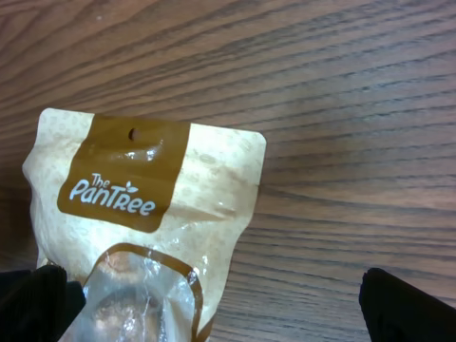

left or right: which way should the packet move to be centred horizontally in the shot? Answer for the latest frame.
right

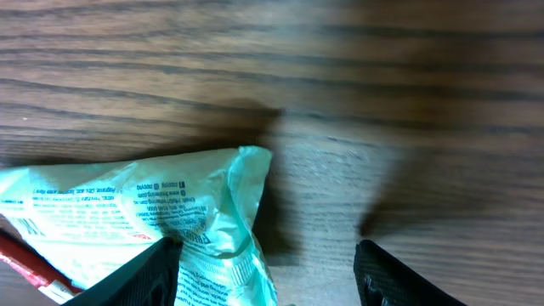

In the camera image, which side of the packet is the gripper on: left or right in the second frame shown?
right

